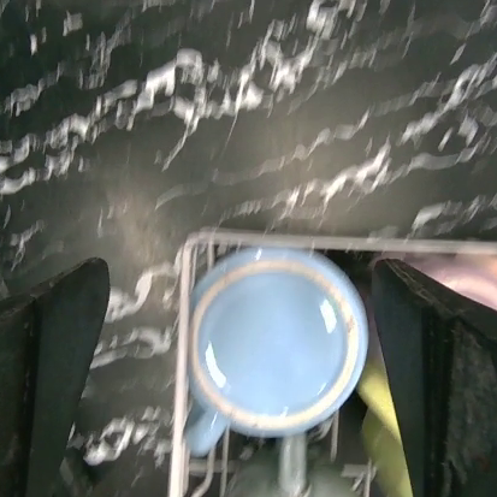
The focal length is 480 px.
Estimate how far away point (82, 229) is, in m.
0.378
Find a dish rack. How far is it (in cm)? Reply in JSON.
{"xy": [195, 479], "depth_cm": 37.7}
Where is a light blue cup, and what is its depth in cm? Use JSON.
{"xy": [278, 350], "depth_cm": 25.1}
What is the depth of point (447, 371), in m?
0.095
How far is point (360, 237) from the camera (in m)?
0.384
